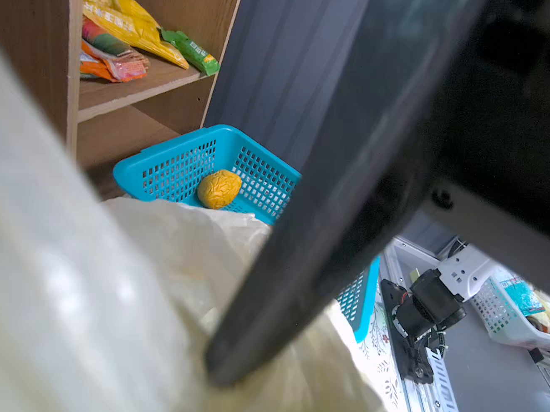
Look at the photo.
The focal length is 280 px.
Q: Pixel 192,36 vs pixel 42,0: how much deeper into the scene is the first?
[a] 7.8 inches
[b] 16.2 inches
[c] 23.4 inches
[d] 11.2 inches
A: d
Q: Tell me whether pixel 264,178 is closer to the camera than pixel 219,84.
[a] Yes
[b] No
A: a
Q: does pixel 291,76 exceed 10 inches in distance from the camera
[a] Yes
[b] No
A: a
